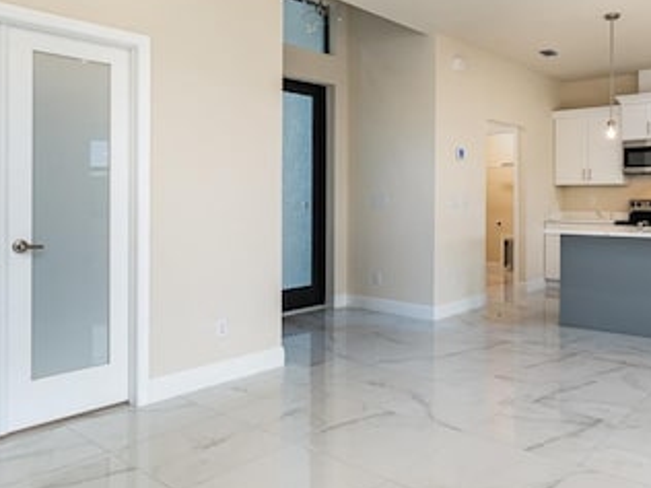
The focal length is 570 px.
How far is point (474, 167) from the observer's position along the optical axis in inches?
247

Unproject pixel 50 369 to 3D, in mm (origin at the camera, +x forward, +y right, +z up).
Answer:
(3530, -1464, -678)

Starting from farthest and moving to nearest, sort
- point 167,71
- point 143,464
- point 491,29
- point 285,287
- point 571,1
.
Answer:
point 285,287, point 491,29, point 571,1, point 167,71, point 143,464

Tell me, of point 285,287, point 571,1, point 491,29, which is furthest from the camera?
point 285,287

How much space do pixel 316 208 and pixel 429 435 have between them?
13.0 feet

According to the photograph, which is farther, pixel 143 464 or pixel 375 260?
pixel 375 260

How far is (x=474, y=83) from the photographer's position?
618cm

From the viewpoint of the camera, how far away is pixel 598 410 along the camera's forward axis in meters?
3.18

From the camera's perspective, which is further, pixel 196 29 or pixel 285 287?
pixel 285 287

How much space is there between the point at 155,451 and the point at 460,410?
1637 mm

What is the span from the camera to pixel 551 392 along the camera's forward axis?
355cm

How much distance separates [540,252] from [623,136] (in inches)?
72.9

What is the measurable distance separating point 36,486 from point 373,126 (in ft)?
15.1

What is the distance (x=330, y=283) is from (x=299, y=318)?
0.63 m

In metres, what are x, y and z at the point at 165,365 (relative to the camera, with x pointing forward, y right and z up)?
(3.87, -0.95, -0.75)

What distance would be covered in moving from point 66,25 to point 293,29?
3.22 metres

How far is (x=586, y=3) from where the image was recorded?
14.6 ft

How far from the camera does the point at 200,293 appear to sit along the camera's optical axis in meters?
4.01

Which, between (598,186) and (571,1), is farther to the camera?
(598,186)

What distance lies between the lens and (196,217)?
13.0 ft

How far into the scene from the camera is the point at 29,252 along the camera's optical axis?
11.2 feet

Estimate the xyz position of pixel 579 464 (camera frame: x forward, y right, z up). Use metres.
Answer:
(2.57, 1.20, -1.03)

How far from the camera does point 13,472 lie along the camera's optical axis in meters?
2.99
